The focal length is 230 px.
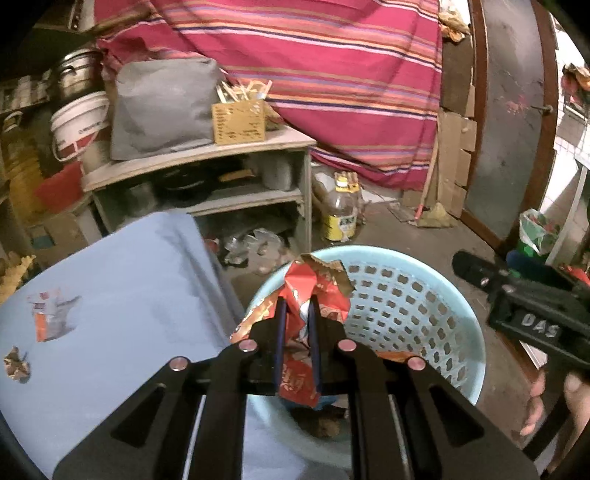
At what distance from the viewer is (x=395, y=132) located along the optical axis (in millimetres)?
1057

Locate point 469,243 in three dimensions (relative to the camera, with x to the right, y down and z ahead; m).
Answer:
(1.075, 0.008, 1.109)

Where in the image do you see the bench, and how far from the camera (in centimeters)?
(129, 295), 23.8 centimeters

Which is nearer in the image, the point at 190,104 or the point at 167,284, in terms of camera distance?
the point at 167,284

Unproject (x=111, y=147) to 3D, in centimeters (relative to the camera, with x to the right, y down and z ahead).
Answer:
(-74.8, -38.5, 63.2)

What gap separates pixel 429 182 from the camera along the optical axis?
4.019 feet

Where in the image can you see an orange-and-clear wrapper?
(47,317)

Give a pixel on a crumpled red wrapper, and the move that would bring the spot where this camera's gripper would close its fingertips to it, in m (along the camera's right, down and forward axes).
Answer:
(300, 295), offset (0.003, -0.008, -0.018)

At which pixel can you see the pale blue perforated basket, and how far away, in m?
[424,292], 0.258 m

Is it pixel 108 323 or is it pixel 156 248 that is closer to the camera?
pixel 108 323

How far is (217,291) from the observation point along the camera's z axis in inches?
11.70

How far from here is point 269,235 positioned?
88.5 cm

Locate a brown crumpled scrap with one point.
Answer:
[17,367]

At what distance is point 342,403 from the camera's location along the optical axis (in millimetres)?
246

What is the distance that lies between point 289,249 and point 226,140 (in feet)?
1.843

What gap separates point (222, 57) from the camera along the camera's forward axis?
0.656 metres

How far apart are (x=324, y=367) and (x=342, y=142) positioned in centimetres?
111.1

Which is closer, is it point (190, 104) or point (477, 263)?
point (477, 263)

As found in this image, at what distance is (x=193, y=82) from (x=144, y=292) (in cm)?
61.5

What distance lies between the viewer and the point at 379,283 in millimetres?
301

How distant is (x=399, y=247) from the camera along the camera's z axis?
1.102 m

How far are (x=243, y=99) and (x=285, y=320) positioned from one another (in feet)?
2.249
